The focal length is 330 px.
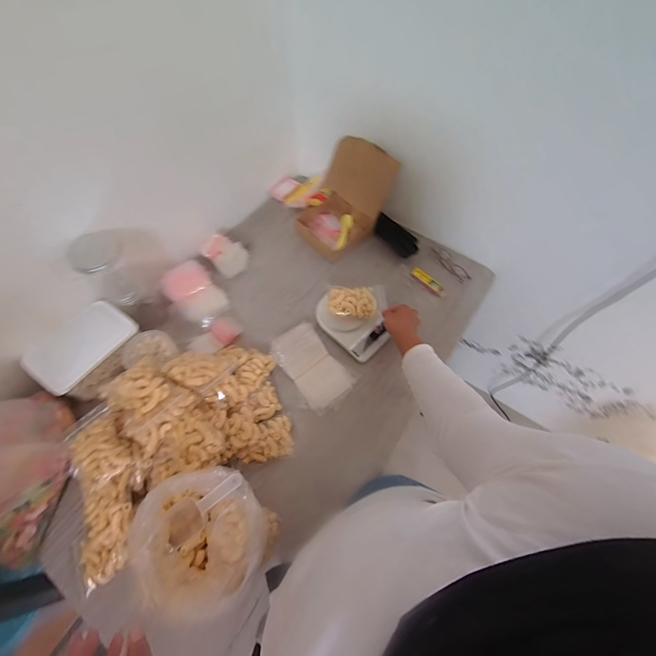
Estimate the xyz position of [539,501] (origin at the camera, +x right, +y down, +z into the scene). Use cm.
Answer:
(14.0, 11.5, 21.6)

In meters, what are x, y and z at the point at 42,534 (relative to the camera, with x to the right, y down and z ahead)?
(-0.498, 0.362, 0.571)

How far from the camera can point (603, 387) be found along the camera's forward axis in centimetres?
101.8

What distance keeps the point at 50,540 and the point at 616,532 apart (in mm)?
808

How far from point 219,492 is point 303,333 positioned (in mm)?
370

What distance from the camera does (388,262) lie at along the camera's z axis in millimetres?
870

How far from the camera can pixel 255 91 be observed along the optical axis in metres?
0.827

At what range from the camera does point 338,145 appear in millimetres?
856

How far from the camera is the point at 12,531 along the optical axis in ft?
1.761

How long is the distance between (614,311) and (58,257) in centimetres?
126.3

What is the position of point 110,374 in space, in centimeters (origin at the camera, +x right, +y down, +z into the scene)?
(-46.1, 9.8, 69.3)

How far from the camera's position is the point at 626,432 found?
1097mm

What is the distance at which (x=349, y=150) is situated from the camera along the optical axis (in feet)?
2.794

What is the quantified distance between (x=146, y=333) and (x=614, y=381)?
50.45 inches

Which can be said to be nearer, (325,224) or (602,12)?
(602,12)

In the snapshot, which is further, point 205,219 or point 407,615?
point 205,219

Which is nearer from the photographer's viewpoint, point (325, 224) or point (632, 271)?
point (632, 271)

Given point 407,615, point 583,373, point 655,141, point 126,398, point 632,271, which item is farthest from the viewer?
point 583,373

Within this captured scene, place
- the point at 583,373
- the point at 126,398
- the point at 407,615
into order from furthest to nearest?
the point at 583,373, the point at 126,398, the point at 407,615

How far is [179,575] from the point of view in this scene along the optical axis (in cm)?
44.1

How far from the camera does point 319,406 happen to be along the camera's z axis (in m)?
0.701

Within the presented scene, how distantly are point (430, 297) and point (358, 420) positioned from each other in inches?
14.43

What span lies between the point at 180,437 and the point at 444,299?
67.1 centimetres
